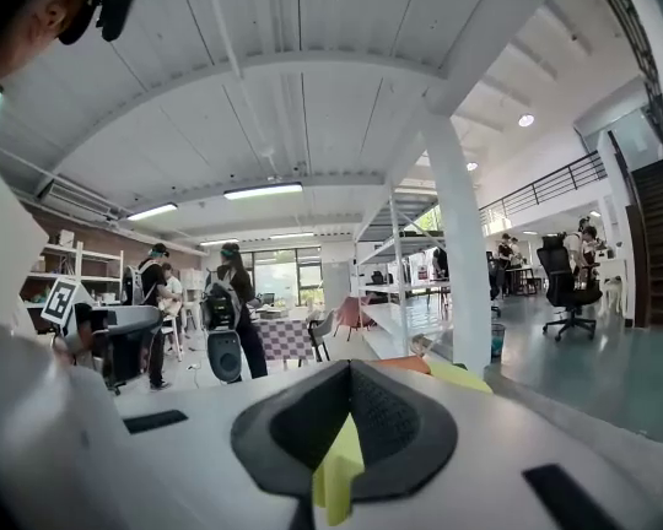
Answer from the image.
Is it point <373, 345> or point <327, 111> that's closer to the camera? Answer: Point <327, 111>
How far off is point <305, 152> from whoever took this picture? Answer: 244 cm
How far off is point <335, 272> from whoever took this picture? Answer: 583 cm
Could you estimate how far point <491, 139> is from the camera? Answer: 466 cm
